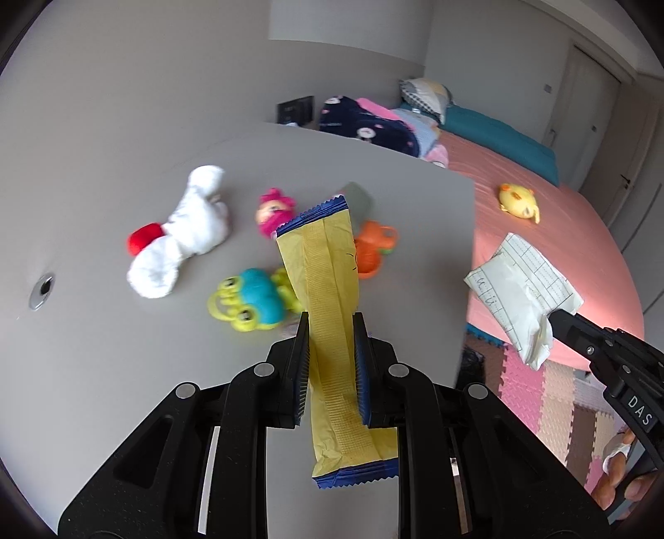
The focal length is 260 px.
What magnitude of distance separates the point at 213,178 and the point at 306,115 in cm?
55.4

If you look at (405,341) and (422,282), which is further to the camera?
(422,282)

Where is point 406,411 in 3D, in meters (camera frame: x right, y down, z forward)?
(0.020, 0.041, 0.062)

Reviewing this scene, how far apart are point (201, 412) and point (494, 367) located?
1.196m

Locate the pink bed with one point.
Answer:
(581, 257)

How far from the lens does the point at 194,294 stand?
20.4cm

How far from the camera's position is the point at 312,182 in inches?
13.51

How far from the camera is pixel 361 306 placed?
21.5 cm

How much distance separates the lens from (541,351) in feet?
0.356

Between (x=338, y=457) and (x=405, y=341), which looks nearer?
(x=338, y=457)

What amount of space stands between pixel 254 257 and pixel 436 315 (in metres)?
0.178

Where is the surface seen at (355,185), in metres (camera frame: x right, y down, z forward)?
(0.020, -0.076, 0.236)

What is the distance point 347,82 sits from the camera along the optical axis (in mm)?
794

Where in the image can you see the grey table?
(103, 186)

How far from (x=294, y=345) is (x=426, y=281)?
18.0 centimetres

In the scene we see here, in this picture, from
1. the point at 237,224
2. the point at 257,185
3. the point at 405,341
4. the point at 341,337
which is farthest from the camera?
the point at 257,185

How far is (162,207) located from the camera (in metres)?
0.285

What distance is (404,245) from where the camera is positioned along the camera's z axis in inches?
10.75

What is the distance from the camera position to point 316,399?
10.2cm
